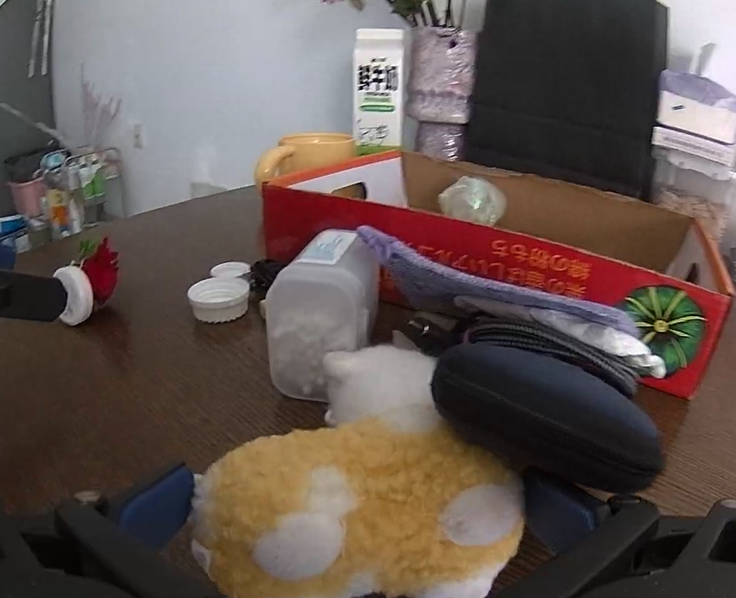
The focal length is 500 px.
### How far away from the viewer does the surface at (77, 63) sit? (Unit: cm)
186.9 centimetres

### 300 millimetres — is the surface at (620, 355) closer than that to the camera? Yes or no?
yes

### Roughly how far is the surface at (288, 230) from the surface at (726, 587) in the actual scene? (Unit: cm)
34.5 centimetres

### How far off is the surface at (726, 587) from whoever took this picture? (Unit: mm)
48 millimetres

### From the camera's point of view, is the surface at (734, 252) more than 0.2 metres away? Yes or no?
yes

